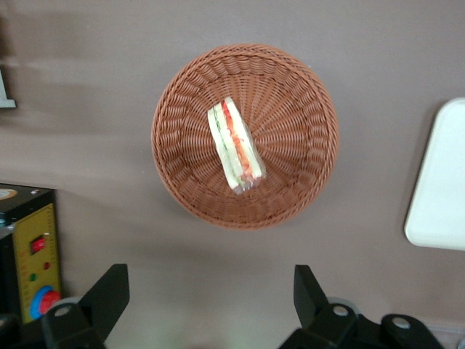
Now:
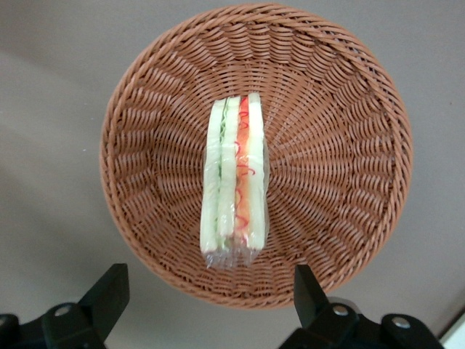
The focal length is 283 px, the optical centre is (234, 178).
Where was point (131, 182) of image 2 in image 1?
[178, 177]
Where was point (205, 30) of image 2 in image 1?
[187, 75]
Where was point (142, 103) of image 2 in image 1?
[168, 129]
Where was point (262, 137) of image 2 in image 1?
[241, 120]
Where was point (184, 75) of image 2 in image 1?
[184, 103]
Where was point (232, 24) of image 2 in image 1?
[200, 66]
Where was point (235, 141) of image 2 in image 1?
[227, 128]
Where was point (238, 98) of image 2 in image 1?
[220, 104]
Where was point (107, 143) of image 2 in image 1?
[158, 159]
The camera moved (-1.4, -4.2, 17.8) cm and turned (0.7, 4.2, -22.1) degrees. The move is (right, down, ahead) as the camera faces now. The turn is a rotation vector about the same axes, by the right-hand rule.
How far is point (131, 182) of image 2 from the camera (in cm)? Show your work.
In image 1: (178, 177)
Lens distortion: small
With the camera's turn undone = (178, 177) rotated by (-0.7, -4.2, 22.1) degrees = (161, 155)
Parallax in x = 161 - 131 = 30 px
Pixels from centre = 161 - 234 = -73 px
Depth = (focal length * move right - pixels from centre * move ahead) / parallax = (283 * (-1.4) - (-73) * 17.8) / 30 = (-396.2 - (-1299.4)) / 30 = 903.2 / 30 = 30.1 cm
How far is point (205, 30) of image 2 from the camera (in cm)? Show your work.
In image 1: (187, 75)
Lens distortion: small
With the camera's turn undone = (187, 75) rotated by (-0.7, -4.2, 22.1) degrees = (208, 64)
Parallax in y = 64 - 30 = 34 px
Pixels from centre = 64 - 178 = -114 px
Depth = (focal length * move down - pixels from centre * move ahead) / parallax = (283 * (-4.2) - (-114) * 17.8) / 34 = (-1188.6 - (-2029.2)) / 34 = 840.6 / 34 = 24.7 cm
